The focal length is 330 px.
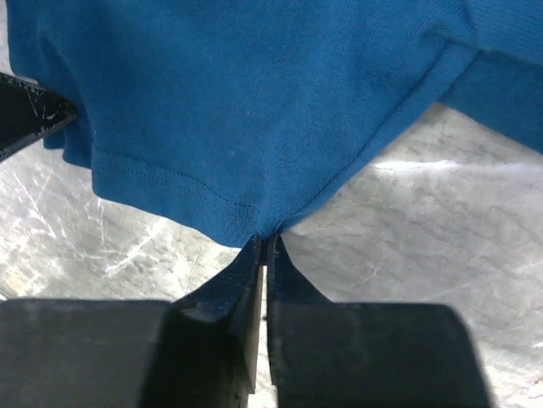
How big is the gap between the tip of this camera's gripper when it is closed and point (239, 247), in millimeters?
13

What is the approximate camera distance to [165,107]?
13.6 centimetres

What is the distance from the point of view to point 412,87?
9.9cm

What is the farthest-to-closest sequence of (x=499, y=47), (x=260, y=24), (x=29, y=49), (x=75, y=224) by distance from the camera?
(x=75, y=224)
(x=29, y=49)
(x=260, y=24)
(x=499, y=47)

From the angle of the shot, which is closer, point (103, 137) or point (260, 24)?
point (260, 24)

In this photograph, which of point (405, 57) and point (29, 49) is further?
point (29, 49)

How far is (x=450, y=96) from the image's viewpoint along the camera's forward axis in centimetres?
9.7

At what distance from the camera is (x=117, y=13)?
0.408 feet

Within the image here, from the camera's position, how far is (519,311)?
0.121 m

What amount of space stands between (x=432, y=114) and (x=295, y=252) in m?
0.078

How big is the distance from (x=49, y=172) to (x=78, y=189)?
0.022 meters

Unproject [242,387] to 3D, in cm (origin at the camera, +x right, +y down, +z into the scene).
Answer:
(-0.8, 4.1, 7.4)

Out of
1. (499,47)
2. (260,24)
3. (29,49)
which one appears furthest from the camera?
(29,49)

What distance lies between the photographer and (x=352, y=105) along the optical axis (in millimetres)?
106

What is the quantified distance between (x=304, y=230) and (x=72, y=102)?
0.122 meters

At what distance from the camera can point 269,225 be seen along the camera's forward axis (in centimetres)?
13.8

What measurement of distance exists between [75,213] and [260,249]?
0.443ft

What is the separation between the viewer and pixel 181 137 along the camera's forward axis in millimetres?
139

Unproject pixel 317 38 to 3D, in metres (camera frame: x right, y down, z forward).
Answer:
(0.012, -0.049, 0.100)

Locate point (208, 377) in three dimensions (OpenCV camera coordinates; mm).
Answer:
(-11, 27, 51)

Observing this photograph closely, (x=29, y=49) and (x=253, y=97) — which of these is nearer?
(x=253, y=97)

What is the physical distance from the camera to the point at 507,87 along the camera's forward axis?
90 millimetres

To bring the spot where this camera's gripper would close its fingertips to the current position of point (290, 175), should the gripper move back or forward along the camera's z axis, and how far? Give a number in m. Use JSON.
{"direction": "back", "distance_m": 0.026}

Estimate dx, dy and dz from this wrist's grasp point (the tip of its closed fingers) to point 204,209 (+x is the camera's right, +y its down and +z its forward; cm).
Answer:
(-2.8, -1.5, 0.1)

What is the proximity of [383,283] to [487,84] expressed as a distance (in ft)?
0.270

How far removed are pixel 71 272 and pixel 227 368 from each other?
0.706ft

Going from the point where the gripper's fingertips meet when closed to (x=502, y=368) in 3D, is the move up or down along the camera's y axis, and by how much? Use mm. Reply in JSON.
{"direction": "down", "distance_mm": 49}
